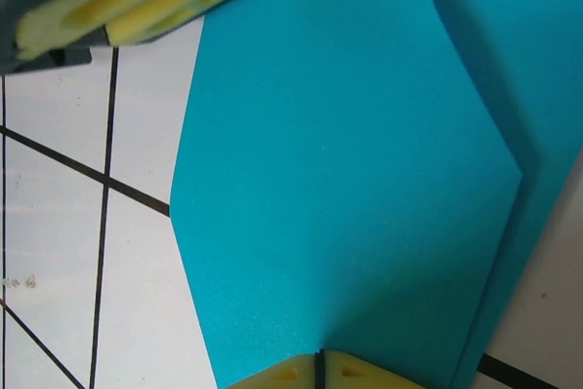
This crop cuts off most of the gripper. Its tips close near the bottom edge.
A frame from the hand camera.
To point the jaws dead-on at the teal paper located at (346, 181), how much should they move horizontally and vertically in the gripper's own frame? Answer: 0.2 inches right / 1.8 inches up.
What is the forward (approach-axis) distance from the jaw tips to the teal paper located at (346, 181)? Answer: 0.5 inches.
